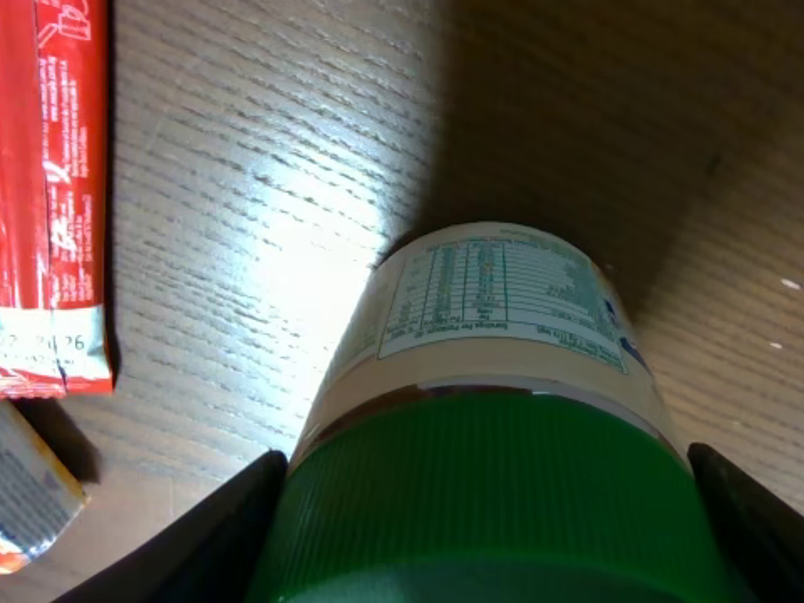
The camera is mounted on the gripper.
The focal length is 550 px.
(1) Suppose someone insists the green lid near (486, 496) is not closer to the camera than the red packet near (27, 44). Are they wrong or right?
Solution: Wrong
(2) If you walked around to the far side and faced the camera, would the green lid near (486, 496) be on your right or left relative to the red packet near (27, 44)?
Solution: Left
(3) If the red packet near (27, 44) had been mistakenly moved to exactly where the green lid near (486, 496) is, which way would it need to go back in the image, left or right?
Solution: Left
